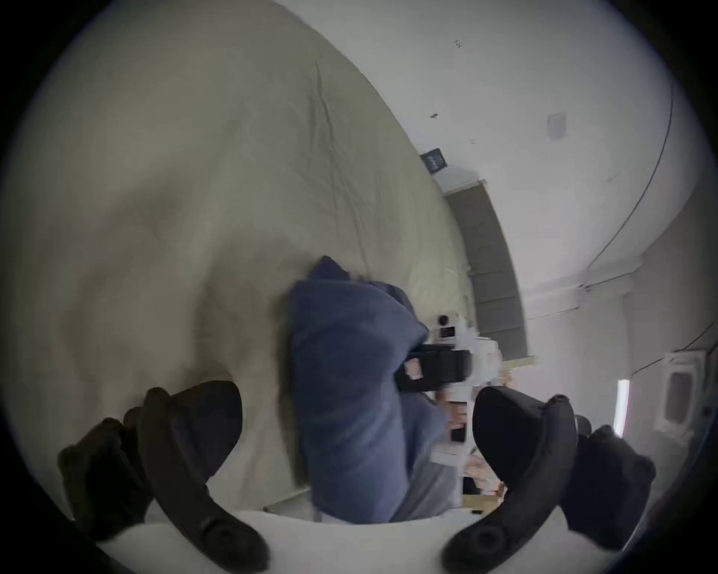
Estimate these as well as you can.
Q1. Seen from the camera, which is farther off, the spot at pixel (500, 318) or the spot at pixel (280, 334)?
A1. The spot at pixel (500, 318)

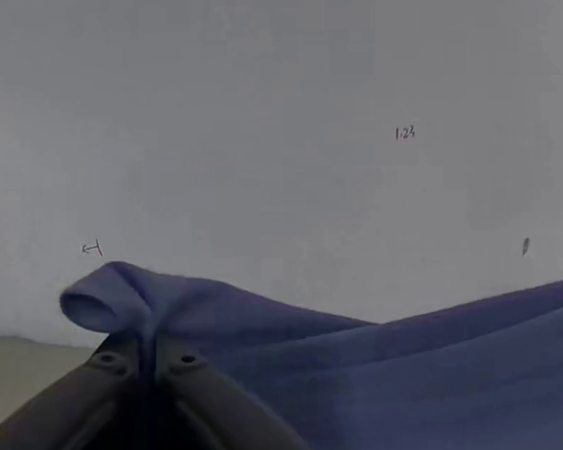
Q2. Seen from the camera, which is farther off, the spot at pixel (19, 181) or the spot at pixel (223, 0)?
A2. The spot at pixel (19, 181)

